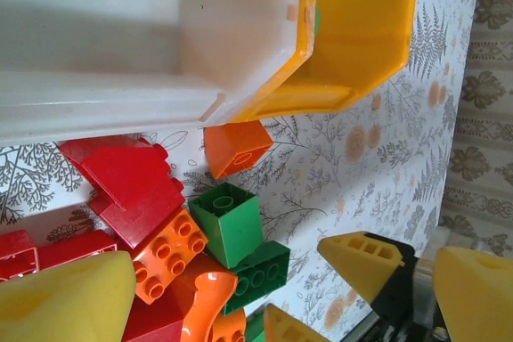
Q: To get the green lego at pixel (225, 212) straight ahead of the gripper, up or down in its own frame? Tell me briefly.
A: Go down.
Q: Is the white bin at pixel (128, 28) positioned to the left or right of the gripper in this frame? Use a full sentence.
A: With the gripper as reference, the white bin at pixel (128, 28) sits to the left.
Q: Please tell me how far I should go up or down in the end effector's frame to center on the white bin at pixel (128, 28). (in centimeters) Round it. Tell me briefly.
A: You'd move 5 cm up.
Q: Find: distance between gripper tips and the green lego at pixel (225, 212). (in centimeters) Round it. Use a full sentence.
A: Distance from the claw tips to the green lego at pixel (225, 212) is estimated at 13 cm.
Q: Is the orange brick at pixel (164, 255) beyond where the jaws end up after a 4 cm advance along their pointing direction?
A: Yep
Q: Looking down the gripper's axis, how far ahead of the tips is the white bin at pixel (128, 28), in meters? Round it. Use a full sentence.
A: Counting only the direction the gripper points, the white bin at pixel (128, 28) is ahead of the jaw tips by 0.11 m.
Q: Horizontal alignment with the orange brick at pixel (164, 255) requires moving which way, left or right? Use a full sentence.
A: The orange brick at pixel (164, 255) is positioned to the gripper's left.
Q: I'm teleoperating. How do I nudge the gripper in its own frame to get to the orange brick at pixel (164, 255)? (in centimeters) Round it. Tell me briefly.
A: Shift 6 cm left, 7 cm down and 7 cm forward.
